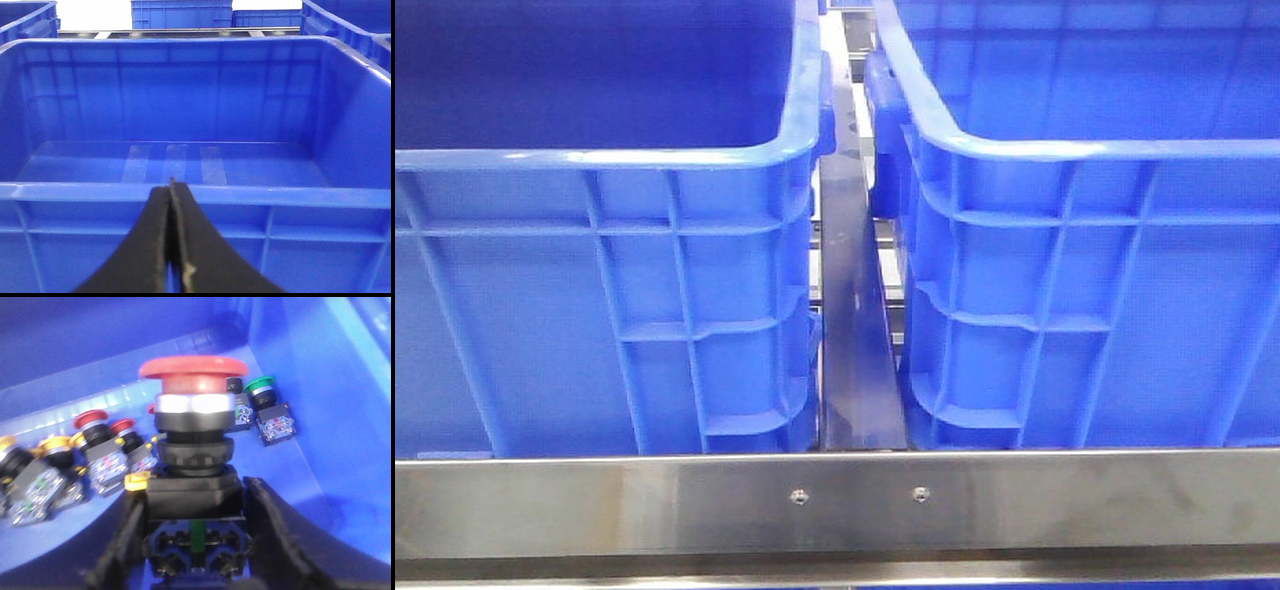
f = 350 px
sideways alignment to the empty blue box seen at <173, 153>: Right 0.8 centimeters.
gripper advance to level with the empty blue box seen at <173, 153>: 35.5 centimeters.
